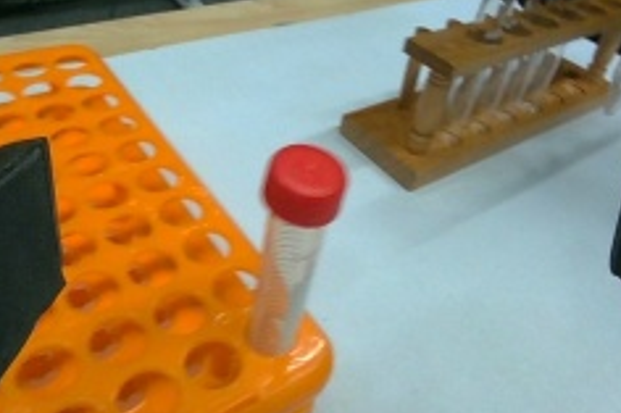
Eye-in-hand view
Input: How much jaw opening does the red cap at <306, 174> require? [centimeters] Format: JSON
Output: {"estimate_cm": 1.8}
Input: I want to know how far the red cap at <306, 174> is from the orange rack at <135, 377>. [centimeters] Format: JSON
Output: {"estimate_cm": 8.9}
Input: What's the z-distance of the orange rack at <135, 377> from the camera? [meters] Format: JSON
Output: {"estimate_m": 0.175}
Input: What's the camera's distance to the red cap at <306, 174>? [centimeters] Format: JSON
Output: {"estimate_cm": 14.2}
